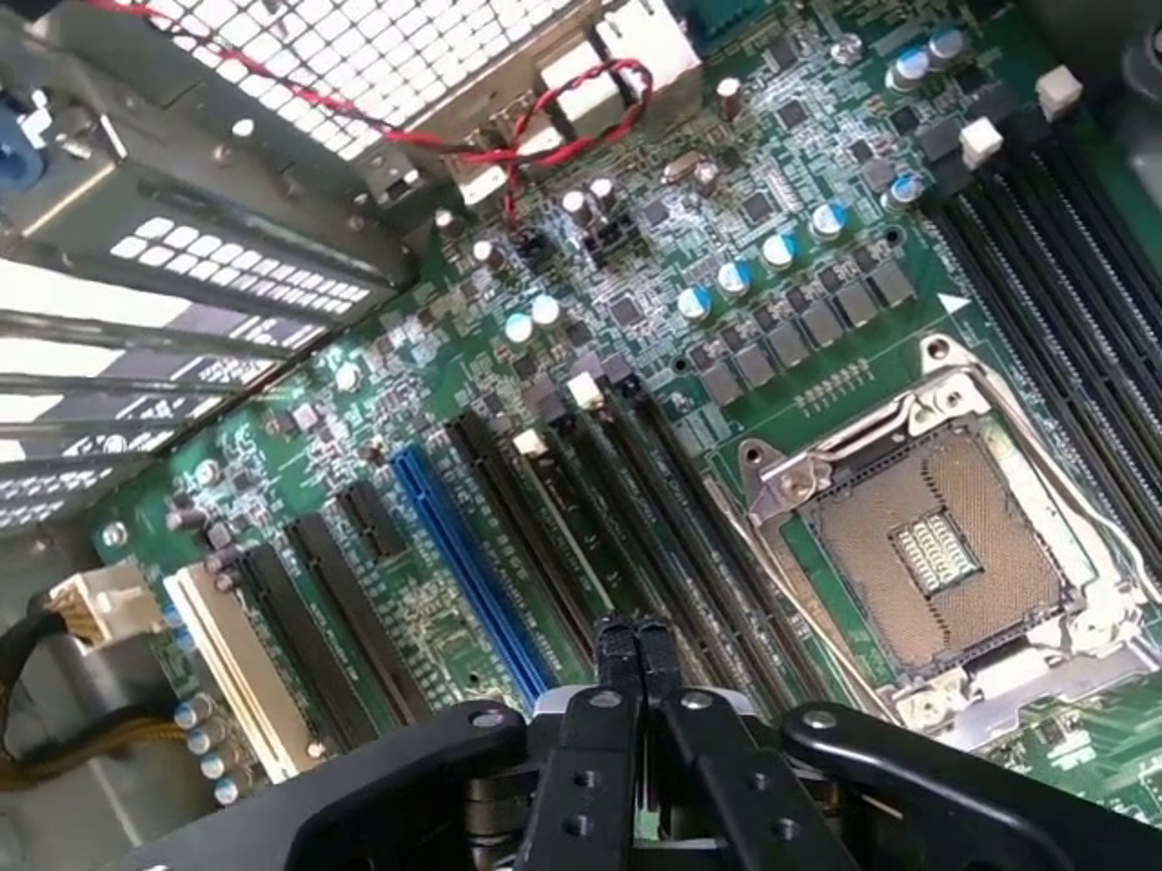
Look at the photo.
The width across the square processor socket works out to 1.9 inches.
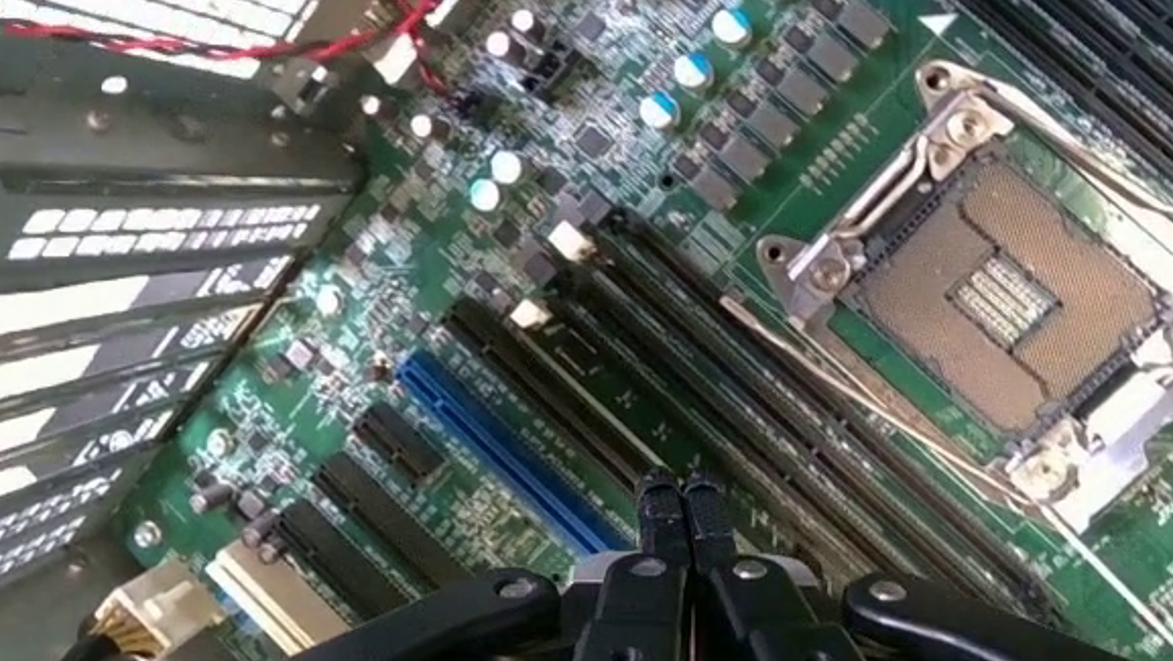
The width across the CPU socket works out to 2.3 inches.
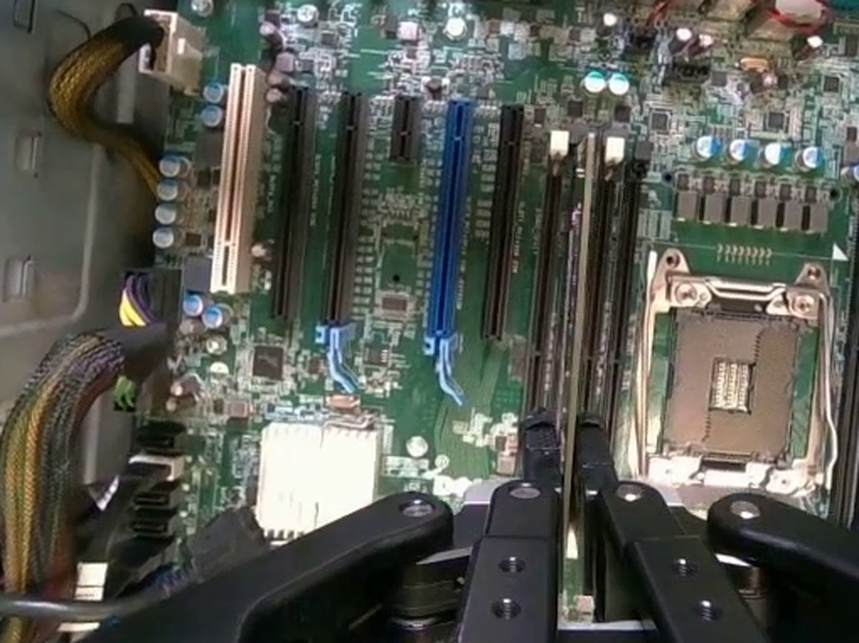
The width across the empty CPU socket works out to 1.8 inches.
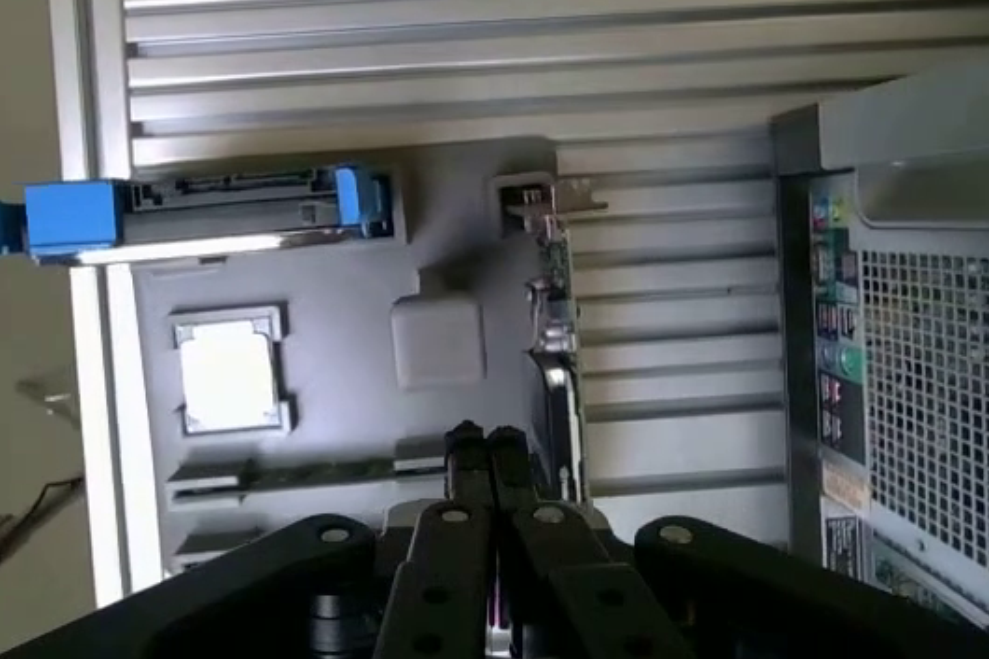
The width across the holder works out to 1.1 inches.
